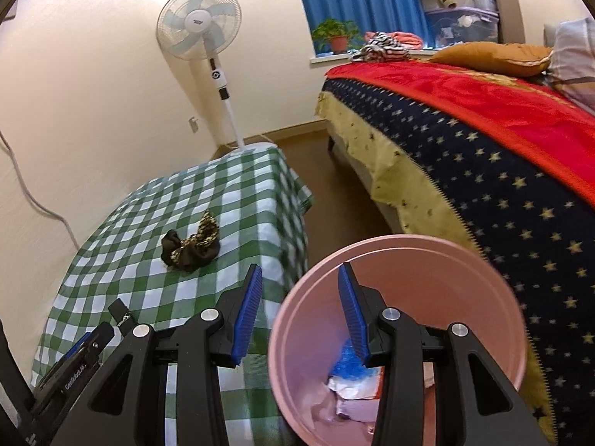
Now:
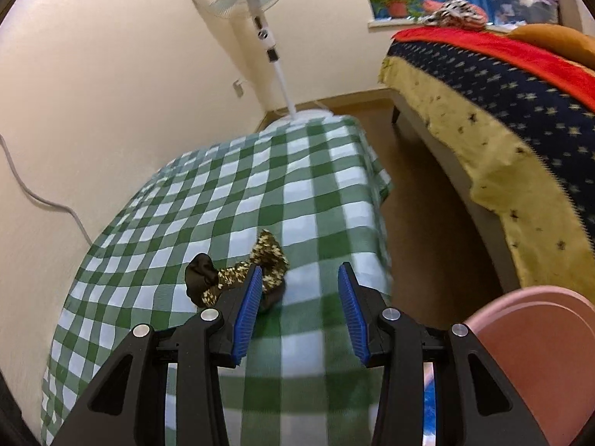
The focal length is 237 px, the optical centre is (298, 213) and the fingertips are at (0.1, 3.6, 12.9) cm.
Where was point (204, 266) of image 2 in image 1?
[173, 235]
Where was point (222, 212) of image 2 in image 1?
[182, 215]
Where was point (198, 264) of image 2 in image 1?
[169, 235]
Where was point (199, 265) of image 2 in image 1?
[170, 235]
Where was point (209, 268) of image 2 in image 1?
[176, 236]
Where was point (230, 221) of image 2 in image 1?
[188, 219]
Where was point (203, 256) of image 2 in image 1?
[172, 231]
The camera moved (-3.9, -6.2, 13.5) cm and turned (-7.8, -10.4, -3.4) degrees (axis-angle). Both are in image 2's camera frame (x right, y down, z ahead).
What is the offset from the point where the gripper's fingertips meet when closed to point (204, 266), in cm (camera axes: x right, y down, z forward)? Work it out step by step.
In image 1: (173, 235)
Lens distortion: large, but it has little effect on this depth
Without the rotation = (173, 235) rotated by (7.8, 10.4, 3.4) degrees = (224, 196)
Shift in y = 196 − 266 = -70 px
Pixels from centre = 196 − 213 = -17 px
Depth = (focal length × move down − pixels from centre × move ahead) ÷ shift = (237 × (-6.2) − (-17) × 13.5) ÷ (-70) = (-1469.4 − (-229.5)) ÷ (-70) = -1239.9 ÷ (-70) = 17.7 cm
Right of the camera ≈ -7.6 cm
Down from the camera ≈ 4.2 cm
From the fingertips = (right, down, depth) − fingertips = (-7.6, 4.2, 17.7) − (0.1, 3.6, 12.9) = (-7.7, 0.6, 4.8) cm
If I closed now, would that point be between the fingertips? no
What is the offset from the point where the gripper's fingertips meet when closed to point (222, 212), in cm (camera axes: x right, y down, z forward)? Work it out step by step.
In image 1: (182, 215)
Lens distortion: small
Without the rotation = (182, 215) rotated by (7.8, 10.4, 3.4) degrees = (232, 178)
Shift in y = 178 − 212 = -34 px
Pixels from centre = 178 − 213 = -35 px
Depth = (focal length × move down − pixels from centre × move ahead) ÷ shift = (237 × (-6.2) − (-35) × 13.5) ÷ (-34) = (-1469.4 − (-472.5)) ÷ (-34) = -996.9 ÷ (-34) = 29.3 cm
Right of the camera ≈ -9.9 cm
Down from the camera ≈ -0.2 cm
From the fingertips = (right, down, depth) − fingertips = (-9.9, -0.2, 29.3) − (0.1, 3.6, 12.9) = (-10.0, -3.8, 16.4) cm
If I closed now, would that point be between the fingertips? no
